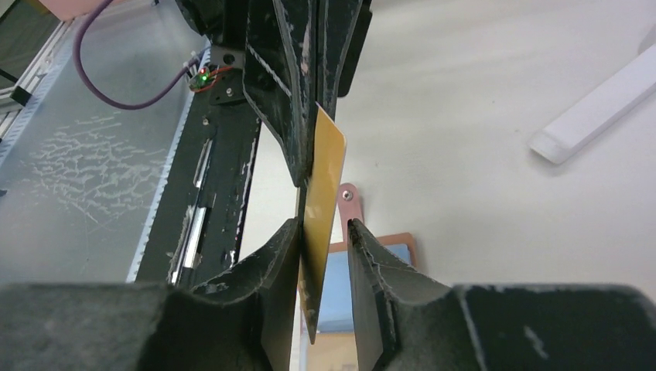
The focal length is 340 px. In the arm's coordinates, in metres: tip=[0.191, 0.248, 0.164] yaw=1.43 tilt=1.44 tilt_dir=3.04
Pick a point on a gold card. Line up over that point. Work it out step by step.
Gold card: pixel (321, 194)
Spot straight below the gripper: (322, 224)
Offset right in the image: about 0.008 m
Offset up in the image: about -0.004 m
Image right, in the arm's axes = (cos(yaw), sin(yaw)) = (cos(1.43), sin(1.43)) = (0.140, 0.990)
Image up, in the arm's axes = (-sin(yaw), cos(yaw)) = (-0.990, 0.140)
Move = offset right * image right + offset up * image up = 0.008 * (0.140, 0.990) + (-0.004) * (-0.990, 0.140) = (0.005, 0.007) m
Goal = tip + move = (0.191, 0.248) + (0.005, 0.007) = (0.196, 0.255) m
Distance to move = sqrt(0.005^2 + 0.007^2) = 0.009 m
Lined up before the move (within 0.02 m)? 0.009 < 0.02, so yes
